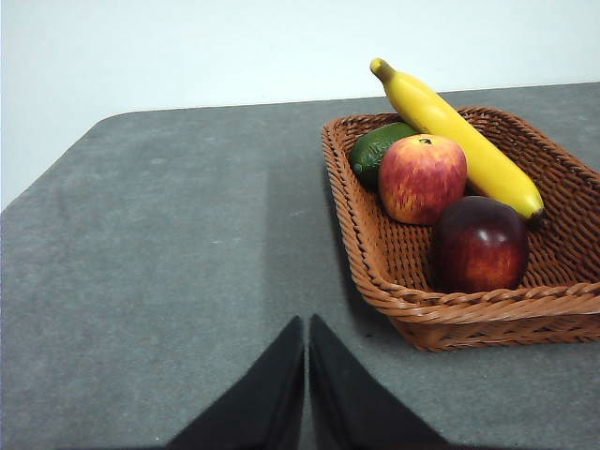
Q: Distance between the basket located at [375, 258] and the apple located at [422, 177] please
Measure in mm. No need to be exact.
A: ~98 mm
Q: How far into the scene is the apple located at [422, 177], counting from the camera, in mm? No need to be exact.
A: The camera is 322 mm from the apple located at [422, 177].
Q: How distant is point [205, 159] from point [338, 62], in mm? No need to be exact.
A: It comes to 299 mm.
Q: The basket located at [375, 258] — depth, in mm? No need to be exact.
A: Looks like 256 mm.
Q: Tell me how far into the scene point [134, 43] sits, measured from the camera. Measure in mm. No need to be exact.
A: About 643 mm from the camera.
Q: Estimate depth: point [7, 265]. Measure in mm. No need to be exact.
A: Close to 353 mm.
